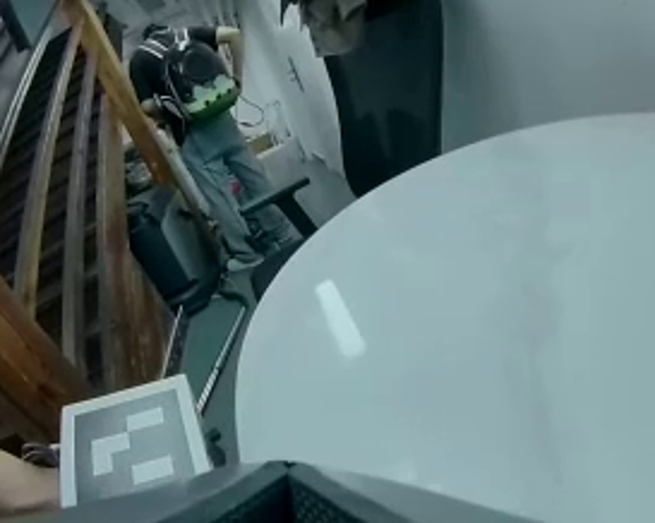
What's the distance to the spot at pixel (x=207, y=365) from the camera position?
150.6 centimeters
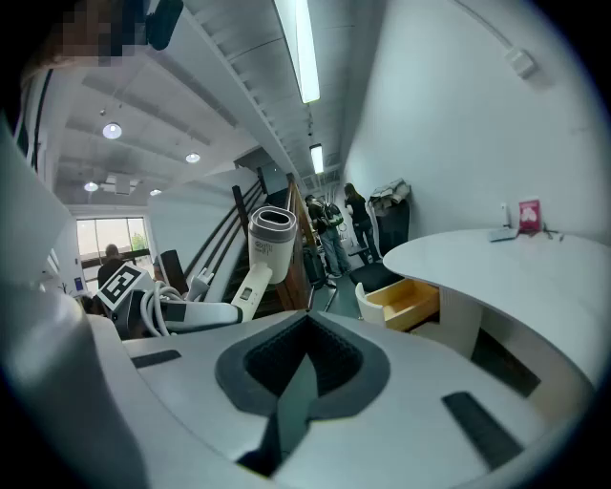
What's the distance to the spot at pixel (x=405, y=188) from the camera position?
104.0 centimeters
